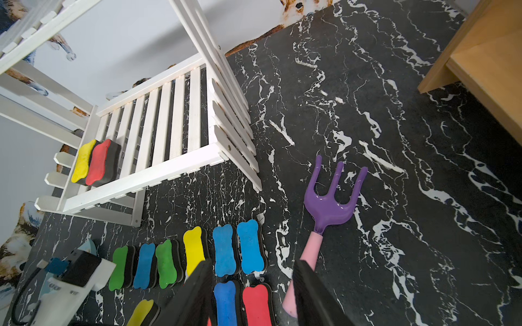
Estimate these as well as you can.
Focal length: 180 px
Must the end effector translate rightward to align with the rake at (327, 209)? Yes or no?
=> yes
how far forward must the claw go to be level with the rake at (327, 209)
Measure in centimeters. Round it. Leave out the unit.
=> 15
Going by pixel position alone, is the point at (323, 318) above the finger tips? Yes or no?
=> no
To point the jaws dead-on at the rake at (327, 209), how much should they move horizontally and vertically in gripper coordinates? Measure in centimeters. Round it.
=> right by 11, then down by 9
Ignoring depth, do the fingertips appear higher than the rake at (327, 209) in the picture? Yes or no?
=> no
